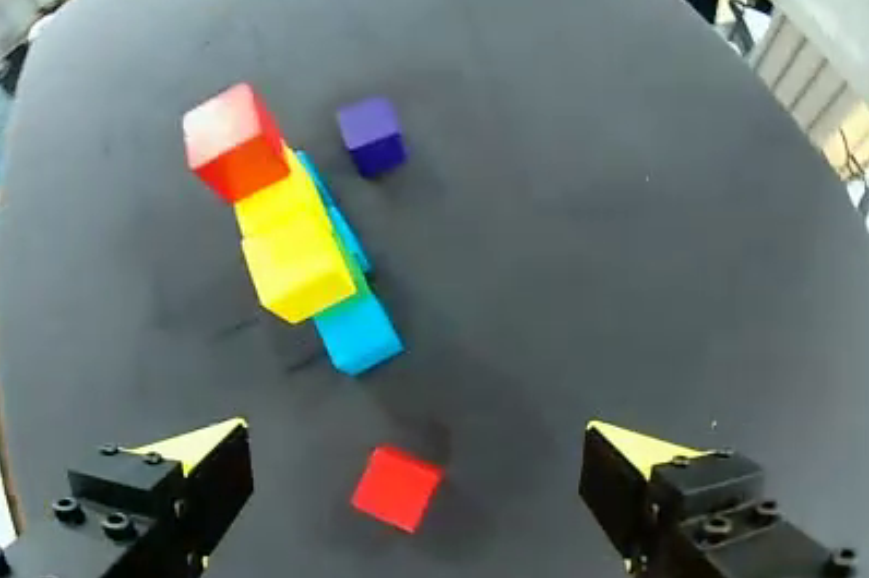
Reading the photo right to left like a line of Arabic text, do you come to the yellow cube at pixel x=298, y=267 after or before the photo's centre?
after
If you stood behind the camera looking the way it points, which hand would be on the side of the yellow cube at pixel x=298, y=267: right or left?
left
